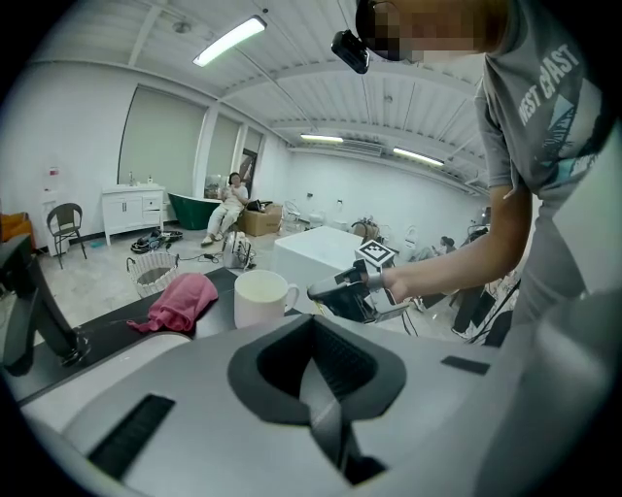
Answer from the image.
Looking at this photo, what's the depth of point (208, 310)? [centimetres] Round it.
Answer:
24 centimetres
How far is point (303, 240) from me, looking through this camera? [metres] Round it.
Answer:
1.44 metres
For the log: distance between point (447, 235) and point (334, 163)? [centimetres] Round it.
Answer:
407 centimetres
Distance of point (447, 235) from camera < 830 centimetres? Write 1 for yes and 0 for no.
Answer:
1
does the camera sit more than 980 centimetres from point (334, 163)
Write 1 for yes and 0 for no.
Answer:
0
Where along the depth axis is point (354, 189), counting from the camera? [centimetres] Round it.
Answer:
426 centimetres
